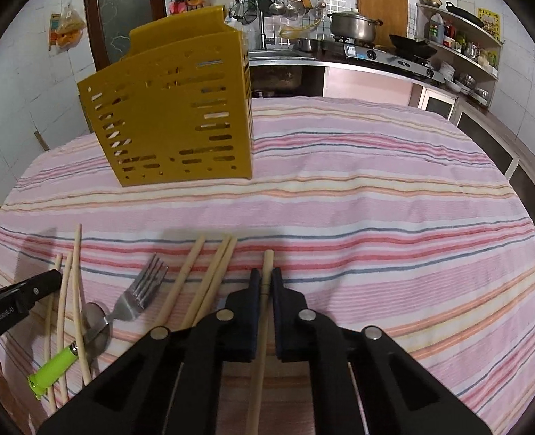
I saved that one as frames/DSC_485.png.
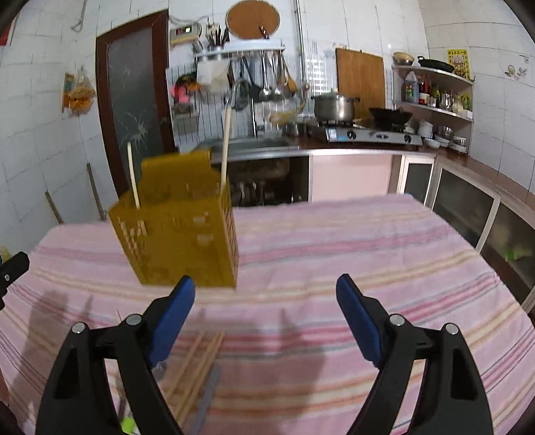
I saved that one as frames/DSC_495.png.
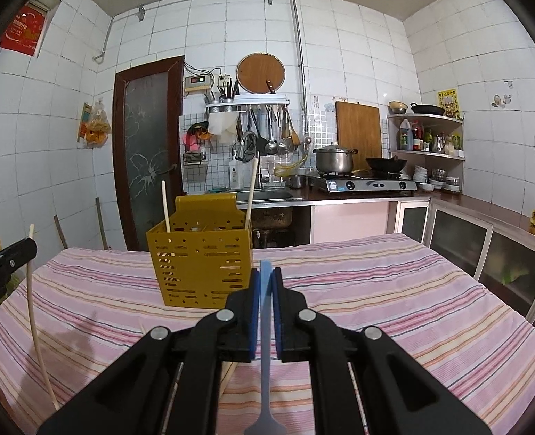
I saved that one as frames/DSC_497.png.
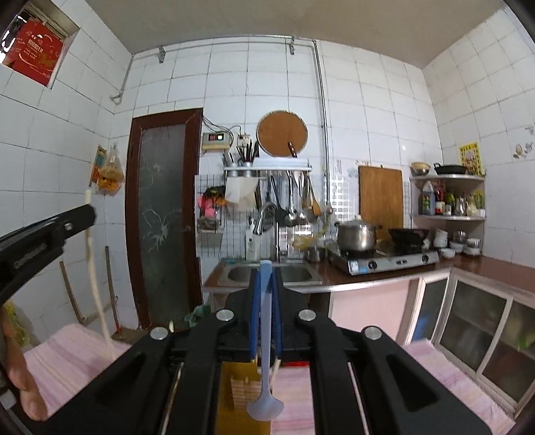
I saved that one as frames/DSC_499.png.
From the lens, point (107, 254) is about 143.2 cm away.
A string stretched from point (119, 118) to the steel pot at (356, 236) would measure 206.6 cm.
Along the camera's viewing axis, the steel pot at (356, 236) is 112.2 cm out.
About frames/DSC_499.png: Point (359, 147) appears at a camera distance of 150.9 cm.
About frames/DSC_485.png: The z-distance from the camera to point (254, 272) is 11.7 cm.
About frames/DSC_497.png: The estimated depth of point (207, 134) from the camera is 133.9 cm.
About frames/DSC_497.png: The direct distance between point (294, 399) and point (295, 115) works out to 163.0 cm.
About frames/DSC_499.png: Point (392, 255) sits 108.3 cm from the camera.
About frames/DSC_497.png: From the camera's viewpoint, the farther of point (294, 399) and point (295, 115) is point (295, 115).
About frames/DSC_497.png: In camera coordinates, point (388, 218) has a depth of 122.8 cm.
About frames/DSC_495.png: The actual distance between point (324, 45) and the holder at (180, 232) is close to 163.2 cm.
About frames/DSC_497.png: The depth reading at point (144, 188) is 150.9 cm.
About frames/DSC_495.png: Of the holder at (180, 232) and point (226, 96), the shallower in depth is the holder at (180, 232).
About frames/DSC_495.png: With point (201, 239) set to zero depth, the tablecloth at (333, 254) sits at 7.5 cm.
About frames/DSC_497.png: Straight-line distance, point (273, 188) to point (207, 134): 58.9 cm.
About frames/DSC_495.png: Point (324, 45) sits 113.5 cm from the camera.
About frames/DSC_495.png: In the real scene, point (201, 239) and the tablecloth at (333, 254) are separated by 19.1 cm, point to point.
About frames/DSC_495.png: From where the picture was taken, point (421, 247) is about 29.2 cm away.
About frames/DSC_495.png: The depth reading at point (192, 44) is 102.6 cm.
